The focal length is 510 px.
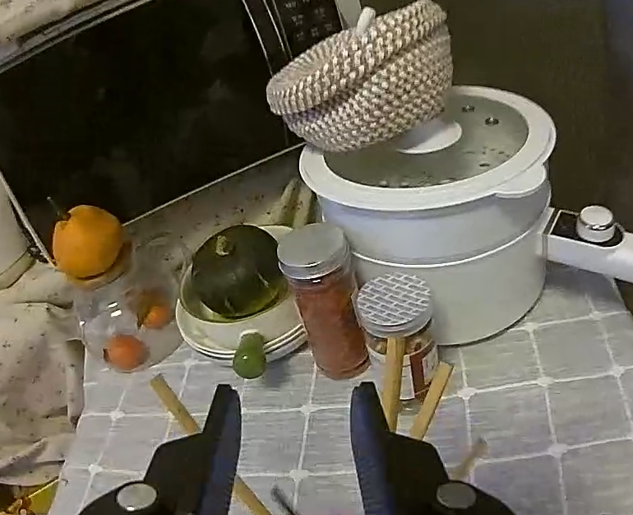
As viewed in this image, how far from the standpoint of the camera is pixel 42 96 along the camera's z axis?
1.580ft

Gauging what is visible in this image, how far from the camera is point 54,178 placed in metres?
0.530

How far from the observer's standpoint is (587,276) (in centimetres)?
49.2

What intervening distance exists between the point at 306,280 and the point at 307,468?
16.5 cm

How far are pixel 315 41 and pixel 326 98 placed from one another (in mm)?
228

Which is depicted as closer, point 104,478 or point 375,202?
point 375,202

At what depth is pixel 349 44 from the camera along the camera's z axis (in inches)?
14.34

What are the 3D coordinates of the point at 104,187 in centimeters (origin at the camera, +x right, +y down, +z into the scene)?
(-25.1, -8.4, 56.2)

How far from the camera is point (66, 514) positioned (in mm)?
414

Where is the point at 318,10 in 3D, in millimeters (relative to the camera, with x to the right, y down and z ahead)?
(5, -298, 559)

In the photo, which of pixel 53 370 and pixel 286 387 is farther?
pixel 53 370

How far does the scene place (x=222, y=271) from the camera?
0.507 meters

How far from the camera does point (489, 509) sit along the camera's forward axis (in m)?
0.074

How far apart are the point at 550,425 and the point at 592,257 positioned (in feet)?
0.479

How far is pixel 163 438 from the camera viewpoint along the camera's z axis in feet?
1.546

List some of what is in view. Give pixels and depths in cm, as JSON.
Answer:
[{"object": "tabletop", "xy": [550, 432], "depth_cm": 37.4}]

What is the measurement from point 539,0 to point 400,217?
350mm

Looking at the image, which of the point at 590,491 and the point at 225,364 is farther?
the point at 225,364
